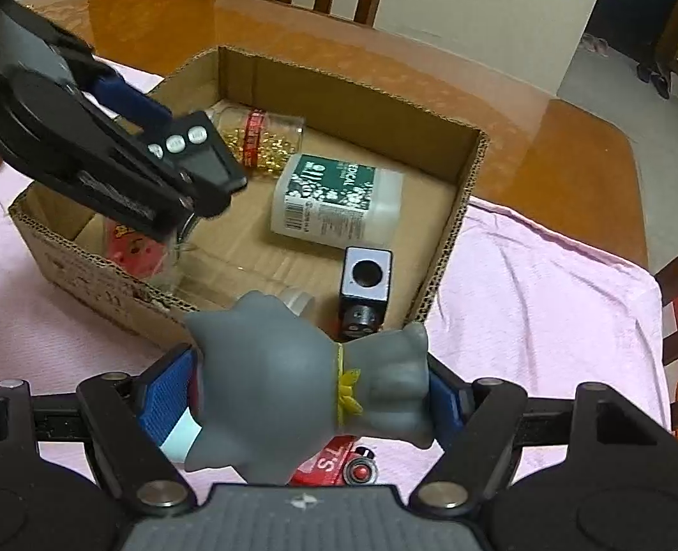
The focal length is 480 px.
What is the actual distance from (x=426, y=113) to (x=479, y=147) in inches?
2.17

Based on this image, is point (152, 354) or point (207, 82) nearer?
point (152, 354)

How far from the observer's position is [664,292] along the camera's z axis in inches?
19.35

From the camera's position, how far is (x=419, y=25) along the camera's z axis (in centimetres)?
197.6

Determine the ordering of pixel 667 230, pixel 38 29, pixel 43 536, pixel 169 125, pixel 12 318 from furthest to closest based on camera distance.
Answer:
pixel 667 230 → pixel 12 318 → pixel 169 125 → pixel 38 29 → pixel 43 536

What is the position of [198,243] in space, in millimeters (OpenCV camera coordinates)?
(-101, -23, 332)

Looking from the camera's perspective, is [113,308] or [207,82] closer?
[113,308]

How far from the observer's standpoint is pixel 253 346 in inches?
4.67

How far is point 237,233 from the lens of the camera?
1.124 ft

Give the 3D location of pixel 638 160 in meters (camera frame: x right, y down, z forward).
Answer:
(1.475, -0.532, 1.940)

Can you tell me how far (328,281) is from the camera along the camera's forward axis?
1.073ft

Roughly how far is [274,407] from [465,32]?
7.269 ft

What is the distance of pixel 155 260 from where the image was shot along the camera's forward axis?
0.950 feet

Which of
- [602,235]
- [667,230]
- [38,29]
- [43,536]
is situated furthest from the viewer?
[667,230]

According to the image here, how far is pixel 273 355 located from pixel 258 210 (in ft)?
0.84

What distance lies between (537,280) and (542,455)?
0.490 ft

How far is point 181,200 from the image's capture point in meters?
0.18

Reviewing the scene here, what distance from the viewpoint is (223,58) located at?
397mm

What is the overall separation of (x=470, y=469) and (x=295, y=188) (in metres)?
0.26

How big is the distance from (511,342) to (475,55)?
2039 mm

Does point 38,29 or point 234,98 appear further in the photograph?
point 234,98

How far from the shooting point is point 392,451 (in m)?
0.28

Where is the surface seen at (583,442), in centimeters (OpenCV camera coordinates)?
(4.2, 2.9, 7.0)
